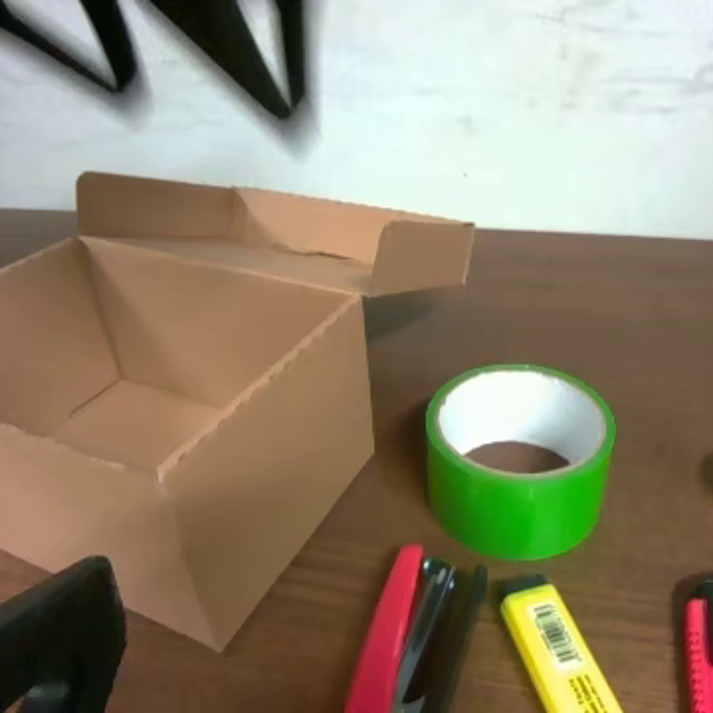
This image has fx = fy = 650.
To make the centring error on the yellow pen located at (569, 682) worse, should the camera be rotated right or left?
left
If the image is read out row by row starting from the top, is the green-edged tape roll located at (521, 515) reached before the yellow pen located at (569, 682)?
yes
